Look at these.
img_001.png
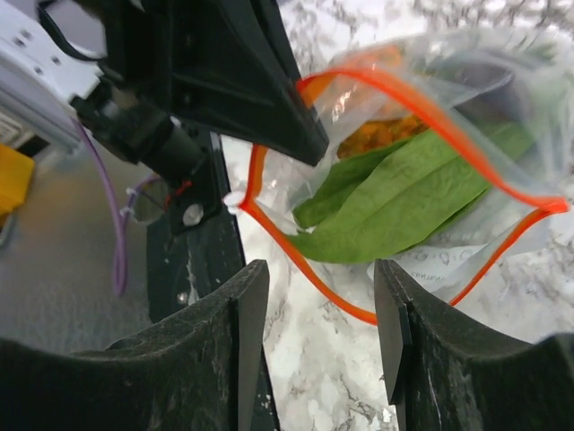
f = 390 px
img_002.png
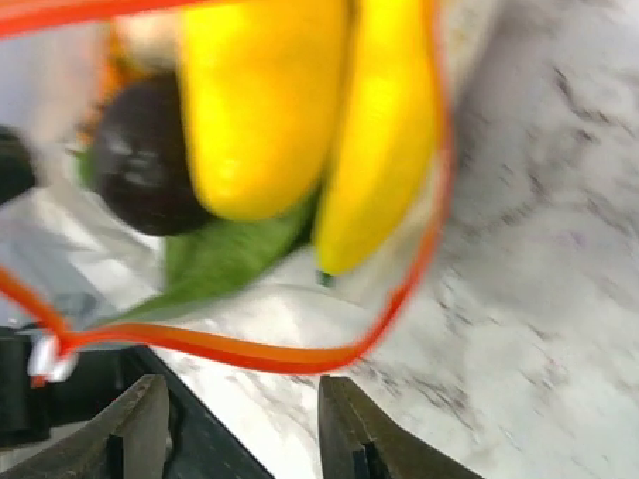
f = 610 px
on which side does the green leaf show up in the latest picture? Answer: left
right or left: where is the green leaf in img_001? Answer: right
